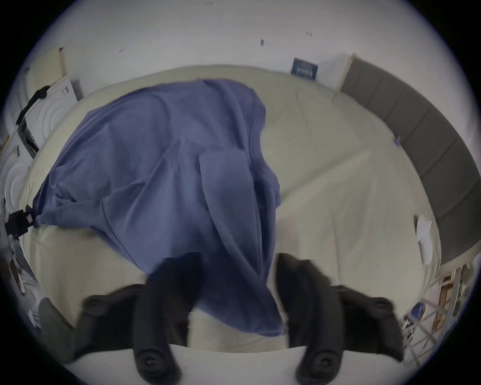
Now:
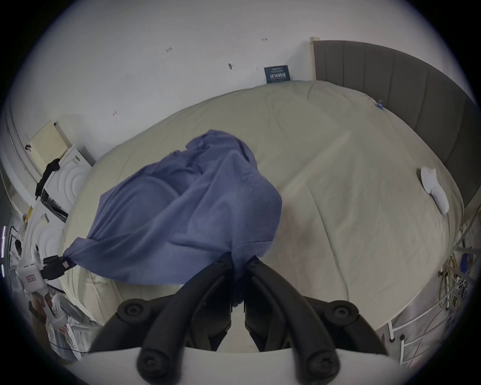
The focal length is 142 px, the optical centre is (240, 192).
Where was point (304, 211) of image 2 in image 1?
[319, 222]
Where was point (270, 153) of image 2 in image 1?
[290, 139]
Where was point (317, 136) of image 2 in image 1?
[340, 143]
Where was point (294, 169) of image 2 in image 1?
[314, 167]
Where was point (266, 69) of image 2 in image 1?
[296, 60]
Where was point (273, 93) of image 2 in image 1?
[297, 84]
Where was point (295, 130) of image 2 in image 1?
[318, 127]
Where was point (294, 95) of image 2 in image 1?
[319, 95]
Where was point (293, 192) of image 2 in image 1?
[310, 194]
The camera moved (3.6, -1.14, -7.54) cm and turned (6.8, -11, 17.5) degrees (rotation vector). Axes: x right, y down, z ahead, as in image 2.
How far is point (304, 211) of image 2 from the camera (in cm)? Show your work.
Same point in image 1: (319, 222)
Lens distortion: too large to triangulate
Depth ≈ 20.9 cm
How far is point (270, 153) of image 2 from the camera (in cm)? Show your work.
Same point in image 1: (290, 139)
Lens distortion: too large to triangulate
Depth ≈ 30.1 cm
